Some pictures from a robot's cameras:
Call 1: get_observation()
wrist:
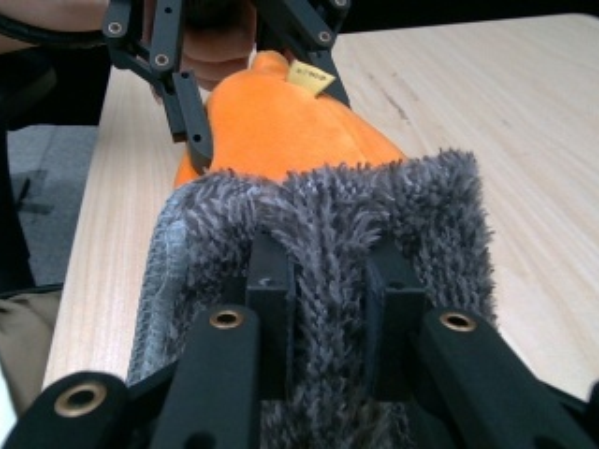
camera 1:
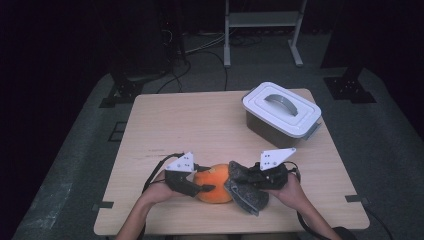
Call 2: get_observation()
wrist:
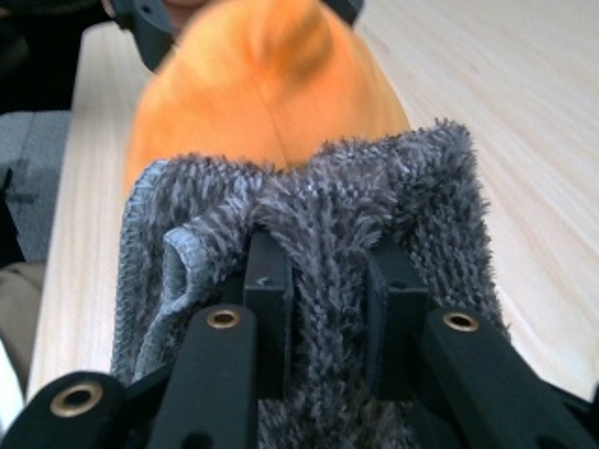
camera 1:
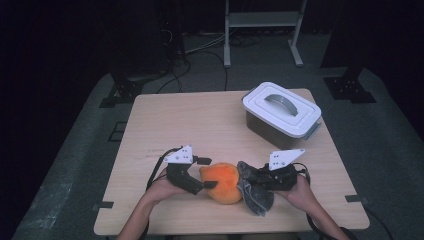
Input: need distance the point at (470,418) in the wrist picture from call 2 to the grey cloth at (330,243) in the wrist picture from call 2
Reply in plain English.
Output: Looks like 4.0 centimetres.
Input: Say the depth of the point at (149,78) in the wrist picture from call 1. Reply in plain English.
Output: I'd estimate 15.8 centimetres.
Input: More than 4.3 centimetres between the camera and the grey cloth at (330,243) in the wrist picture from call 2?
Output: Yes.
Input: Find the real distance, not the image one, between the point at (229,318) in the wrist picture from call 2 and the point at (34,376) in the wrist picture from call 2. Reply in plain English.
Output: roughly 16.3 centimetres
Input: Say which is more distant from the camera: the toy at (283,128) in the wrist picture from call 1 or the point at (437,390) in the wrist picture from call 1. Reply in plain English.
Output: The toy at (283,128) in the wrist picture from call 1 is more distant.
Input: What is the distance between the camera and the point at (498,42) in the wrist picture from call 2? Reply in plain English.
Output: I'd estimate 40.0 centimetres.
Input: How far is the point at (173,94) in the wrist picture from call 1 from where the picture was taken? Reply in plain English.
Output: It's 15.7 centimetres away.
